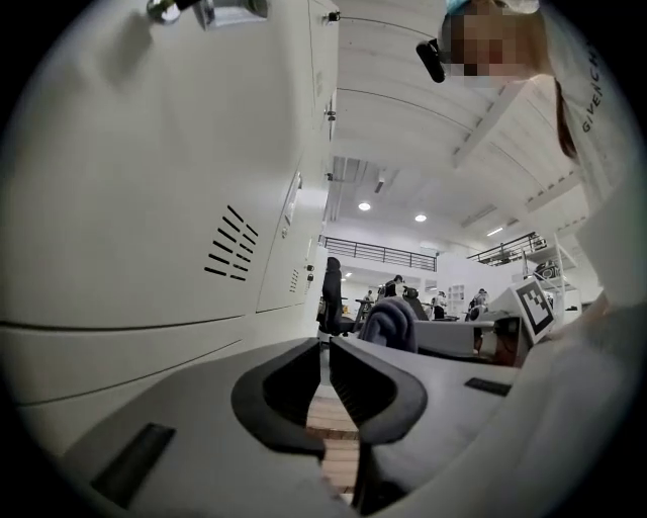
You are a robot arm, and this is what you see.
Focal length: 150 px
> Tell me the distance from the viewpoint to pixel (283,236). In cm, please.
That's 29.4 centimetres.
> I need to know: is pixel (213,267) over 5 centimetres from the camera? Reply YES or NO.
YES
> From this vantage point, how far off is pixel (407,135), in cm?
141.4 centimetres, roughly.
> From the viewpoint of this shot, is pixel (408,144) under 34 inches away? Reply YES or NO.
NO
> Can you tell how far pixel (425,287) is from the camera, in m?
5.163 metres from the camera.
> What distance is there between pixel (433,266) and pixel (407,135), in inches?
207.6 inches
